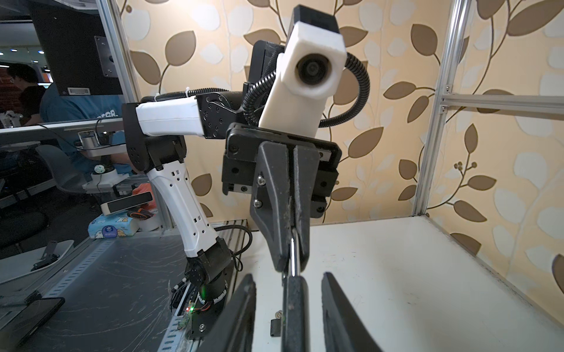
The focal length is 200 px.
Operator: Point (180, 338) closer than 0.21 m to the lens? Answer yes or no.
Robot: No
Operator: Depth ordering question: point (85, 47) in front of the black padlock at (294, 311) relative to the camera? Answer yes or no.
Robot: No
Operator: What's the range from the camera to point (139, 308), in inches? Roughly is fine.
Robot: 19 in
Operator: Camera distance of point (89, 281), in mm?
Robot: 563 mm
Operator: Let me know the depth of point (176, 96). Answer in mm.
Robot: 330 mm
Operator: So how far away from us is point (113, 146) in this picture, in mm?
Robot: 708 mm
